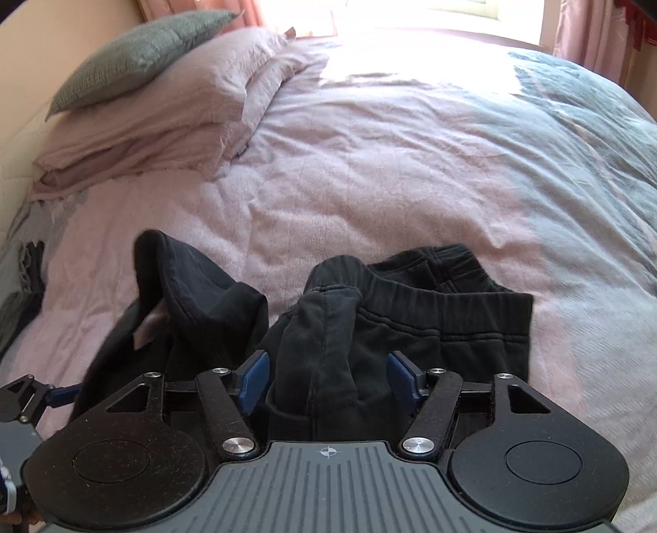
**I want to know how far the spot at 136,123 is from the camera. (in cm)**
46.3 cm

**Camera-to-grey-green cushion at 140,52 range? (in cm)**
36.6 cm

**Find the distance between the spot at 91,351 and the camera. (in cm)**
31.7 cm

**Next, the distance between the spot at 208,124 and the grey-green cushion at 140,52. (in cm)**
22.7 cm

**Compute the depth of the spot at 239,99 in camera coordinates. (in cm)**
41.8 cm

**Could you check which is nearer to the camera, the spot at 585,333 or the spot at 150,91?**
the spot at 585,333

